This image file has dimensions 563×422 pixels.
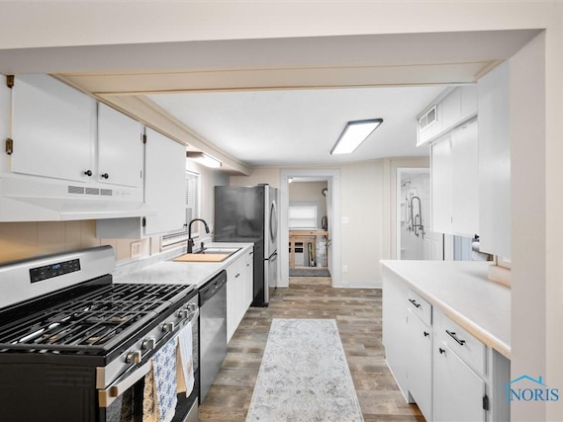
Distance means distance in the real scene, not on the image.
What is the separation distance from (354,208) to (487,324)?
3789mm

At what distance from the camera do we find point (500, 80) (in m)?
1.17

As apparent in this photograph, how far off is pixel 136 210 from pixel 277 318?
240 centimetres

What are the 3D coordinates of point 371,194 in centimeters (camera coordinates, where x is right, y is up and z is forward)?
(166, 31, 475)

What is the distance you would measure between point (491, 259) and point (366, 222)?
7.83ft

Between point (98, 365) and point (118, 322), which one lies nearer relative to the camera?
point (98, 365)

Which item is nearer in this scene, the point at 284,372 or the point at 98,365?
the point at 98,365

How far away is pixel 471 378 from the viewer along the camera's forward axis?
111 cm

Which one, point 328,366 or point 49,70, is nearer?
point 49,70

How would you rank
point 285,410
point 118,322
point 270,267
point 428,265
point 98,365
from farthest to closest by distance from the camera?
point 270,267 > point 428,265 > point 285,410 > point 118,322 > point 98,365

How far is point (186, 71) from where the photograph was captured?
1187 mm

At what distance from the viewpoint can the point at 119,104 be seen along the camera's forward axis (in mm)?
1692

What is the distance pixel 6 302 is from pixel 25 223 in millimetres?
400

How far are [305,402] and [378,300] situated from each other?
2524 mm

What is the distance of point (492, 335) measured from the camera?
0.99m

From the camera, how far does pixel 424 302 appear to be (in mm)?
1576

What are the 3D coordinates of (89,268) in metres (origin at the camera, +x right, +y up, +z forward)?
(-1.19, -0.36, 1.70)

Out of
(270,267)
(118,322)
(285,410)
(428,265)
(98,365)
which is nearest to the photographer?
(98,365)

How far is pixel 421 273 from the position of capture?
1.98 metres

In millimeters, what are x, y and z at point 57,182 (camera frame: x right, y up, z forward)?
(-1026, 132, 1269)

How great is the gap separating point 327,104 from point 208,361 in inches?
86.1

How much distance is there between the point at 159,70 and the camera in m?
1.21

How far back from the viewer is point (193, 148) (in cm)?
286
